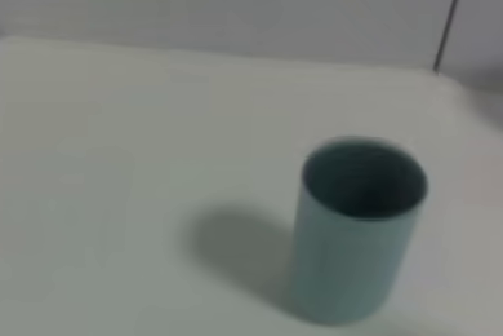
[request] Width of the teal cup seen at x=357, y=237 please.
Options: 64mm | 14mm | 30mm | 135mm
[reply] 64mm
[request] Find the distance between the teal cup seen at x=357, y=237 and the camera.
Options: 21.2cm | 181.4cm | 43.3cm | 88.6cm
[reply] 43.3cm
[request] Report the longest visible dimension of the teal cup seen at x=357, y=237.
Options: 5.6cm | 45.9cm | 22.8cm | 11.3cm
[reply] 11.3cm
